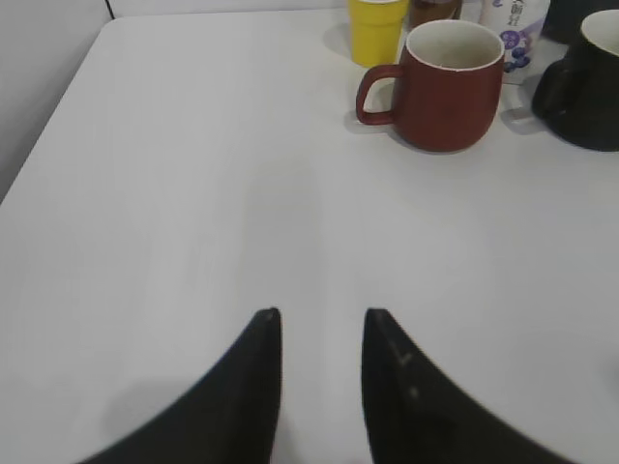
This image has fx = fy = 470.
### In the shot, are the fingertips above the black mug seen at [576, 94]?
no

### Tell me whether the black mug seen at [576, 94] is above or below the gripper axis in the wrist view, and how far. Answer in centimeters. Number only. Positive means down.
-2.8

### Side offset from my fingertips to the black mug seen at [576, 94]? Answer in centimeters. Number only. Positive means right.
21.2

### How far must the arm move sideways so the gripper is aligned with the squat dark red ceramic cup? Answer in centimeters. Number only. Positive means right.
10.1

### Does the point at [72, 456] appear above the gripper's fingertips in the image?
no

